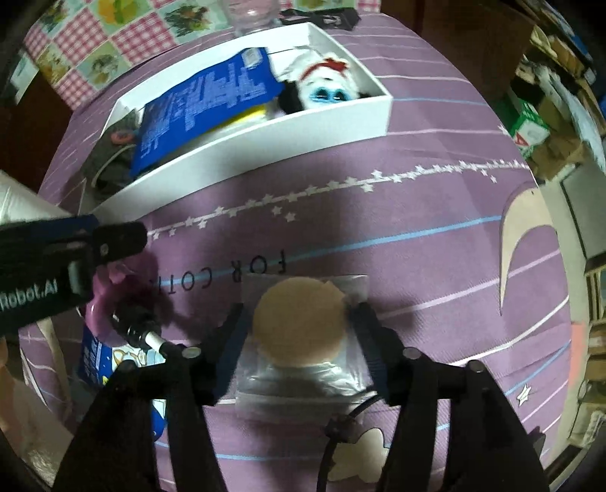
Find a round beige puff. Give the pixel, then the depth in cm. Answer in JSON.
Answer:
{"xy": [299, 322], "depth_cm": 12.2}

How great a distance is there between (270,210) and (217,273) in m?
0.054

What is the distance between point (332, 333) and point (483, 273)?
108 mm

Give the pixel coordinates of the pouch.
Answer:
(102, 302)

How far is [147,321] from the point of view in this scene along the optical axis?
0.109 meters

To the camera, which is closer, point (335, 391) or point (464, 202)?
point (335, 391)

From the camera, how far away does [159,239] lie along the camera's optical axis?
156mm

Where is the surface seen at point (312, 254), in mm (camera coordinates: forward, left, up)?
(137, -7, -3)

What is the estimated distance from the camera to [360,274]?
0.130 metres

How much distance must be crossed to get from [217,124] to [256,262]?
89 millimetres

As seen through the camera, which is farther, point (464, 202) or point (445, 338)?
point (464, 202)

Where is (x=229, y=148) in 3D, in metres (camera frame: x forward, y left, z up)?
(0.130, 0.044, 0.063)

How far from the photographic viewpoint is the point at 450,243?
127 millimetres

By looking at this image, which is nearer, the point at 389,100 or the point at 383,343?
the point at 383,343

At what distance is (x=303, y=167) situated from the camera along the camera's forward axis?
0.509 feet

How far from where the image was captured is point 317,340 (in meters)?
0.118

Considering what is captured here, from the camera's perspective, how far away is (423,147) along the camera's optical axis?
0.489ft

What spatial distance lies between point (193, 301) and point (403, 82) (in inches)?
10.67

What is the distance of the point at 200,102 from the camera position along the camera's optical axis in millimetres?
127
